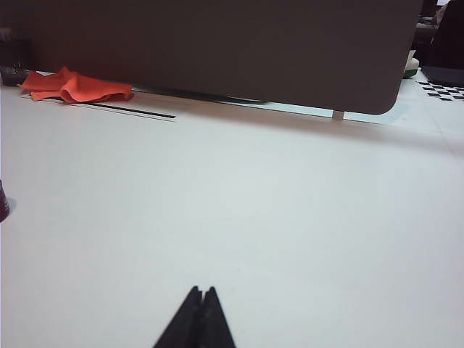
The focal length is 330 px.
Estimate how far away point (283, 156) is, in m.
0.550
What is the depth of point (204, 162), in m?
0.518
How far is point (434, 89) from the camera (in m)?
1.000
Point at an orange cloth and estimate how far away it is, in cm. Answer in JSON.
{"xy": [68, 85], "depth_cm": 74.7}
